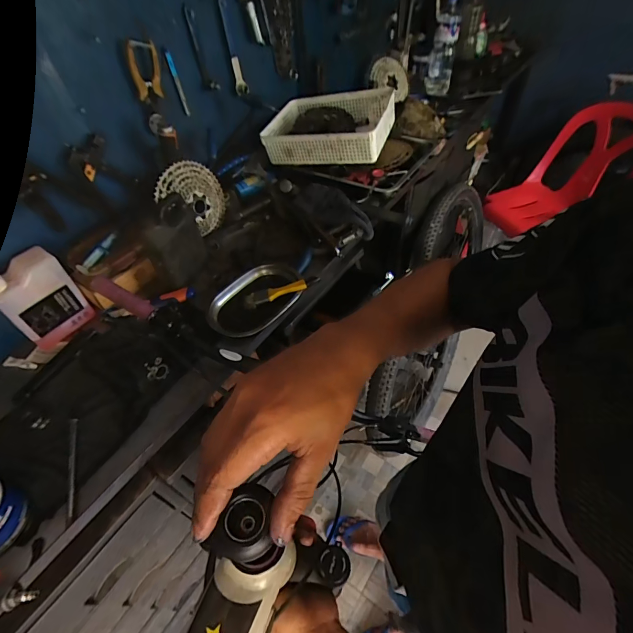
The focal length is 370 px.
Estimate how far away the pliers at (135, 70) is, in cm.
74.0
